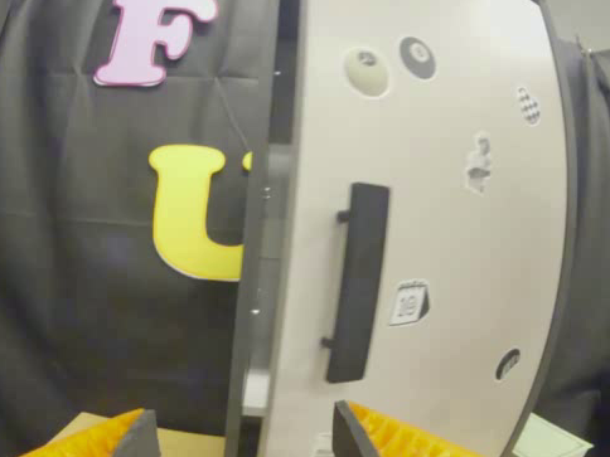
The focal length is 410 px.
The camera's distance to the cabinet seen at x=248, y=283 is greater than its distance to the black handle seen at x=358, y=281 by 13.9 centimeters.
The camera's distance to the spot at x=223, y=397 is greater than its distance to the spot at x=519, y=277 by 50.7 centimeters.
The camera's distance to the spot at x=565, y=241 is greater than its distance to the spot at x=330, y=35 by 11.5 centimeters.
